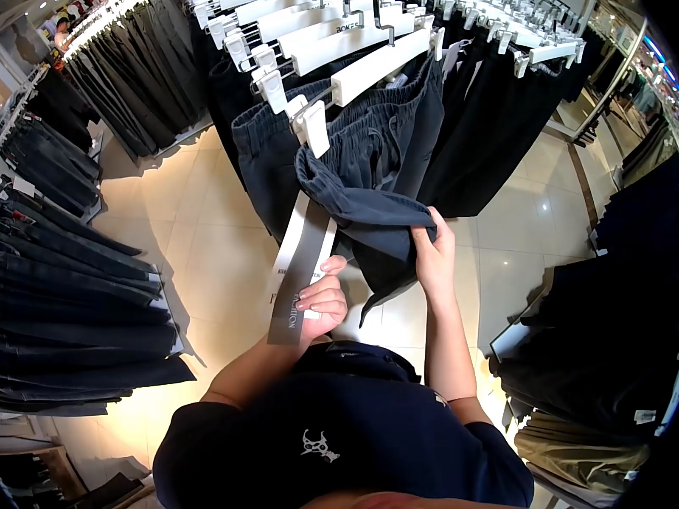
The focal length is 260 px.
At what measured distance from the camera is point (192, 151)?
1610 mm

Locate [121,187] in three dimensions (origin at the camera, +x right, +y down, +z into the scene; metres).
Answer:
(-1.850, -0.554, 1.588)

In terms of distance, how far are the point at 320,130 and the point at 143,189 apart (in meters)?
2.103

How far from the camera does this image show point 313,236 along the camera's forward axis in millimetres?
297

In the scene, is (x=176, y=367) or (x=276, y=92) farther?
(x=176, y=367)

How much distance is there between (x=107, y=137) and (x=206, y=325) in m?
2.310

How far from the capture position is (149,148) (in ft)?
4.568

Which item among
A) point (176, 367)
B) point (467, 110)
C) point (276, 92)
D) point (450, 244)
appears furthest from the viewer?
point (176, 367)

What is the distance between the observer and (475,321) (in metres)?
1.328

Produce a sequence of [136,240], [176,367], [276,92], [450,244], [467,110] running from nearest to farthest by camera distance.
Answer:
[276,92]
[450,244]
[467,110]
[176,367]
[136,240]

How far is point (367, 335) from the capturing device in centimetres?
132.3

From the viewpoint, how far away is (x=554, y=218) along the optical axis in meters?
1.430

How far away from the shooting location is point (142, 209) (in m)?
1.553

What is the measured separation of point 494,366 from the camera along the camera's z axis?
1.198 meters

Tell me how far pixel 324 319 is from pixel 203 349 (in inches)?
50.77

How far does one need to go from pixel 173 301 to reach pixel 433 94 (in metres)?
1.633

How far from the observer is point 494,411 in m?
1.201

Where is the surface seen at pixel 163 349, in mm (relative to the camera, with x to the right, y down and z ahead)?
(-997, 574, 1181)

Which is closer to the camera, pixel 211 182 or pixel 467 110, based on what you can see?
pixel 467 110

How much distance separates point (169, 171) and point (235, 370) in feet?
6.175

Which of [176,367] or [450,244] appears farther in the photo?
[176,367]

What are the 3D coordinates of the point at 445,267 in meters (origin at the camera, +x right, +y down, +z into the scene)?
(0.131, 0.018, 0.303)

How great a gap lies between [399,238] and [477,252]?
1.356m
